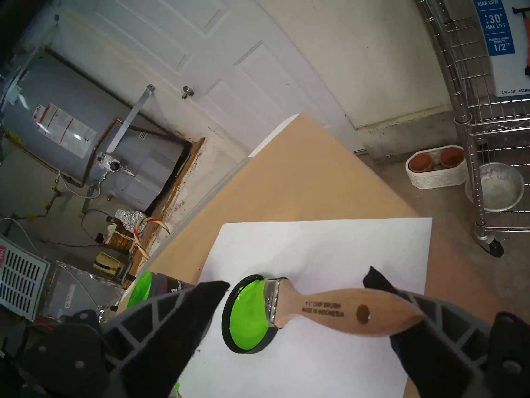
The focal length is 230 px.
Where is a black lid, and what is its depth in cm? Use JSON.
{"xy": [247, 318], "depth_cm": 20.4}
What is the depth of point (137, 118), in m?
1.459
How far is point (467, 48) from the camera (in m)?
0.526
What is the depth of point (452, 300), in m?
0.118
